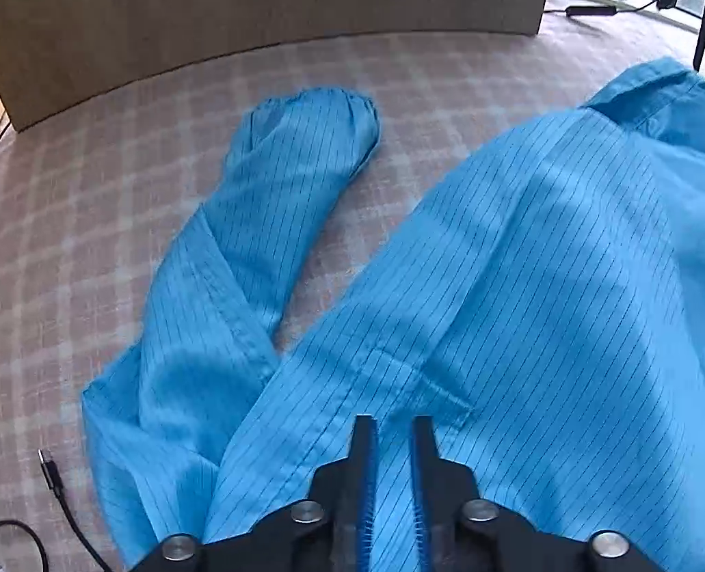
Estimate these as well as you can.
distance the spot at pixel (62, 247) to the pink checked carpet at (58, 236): 1 cm
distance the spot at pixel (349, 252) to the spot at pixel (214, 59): 22 cm
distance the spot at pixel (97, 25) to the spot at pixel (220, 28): 12 cm
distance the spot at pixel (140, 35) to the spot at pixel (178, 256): 24 cm
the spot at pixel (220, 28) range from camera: 31 cm
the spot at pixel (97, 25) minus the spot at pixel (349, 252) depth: 4 cm
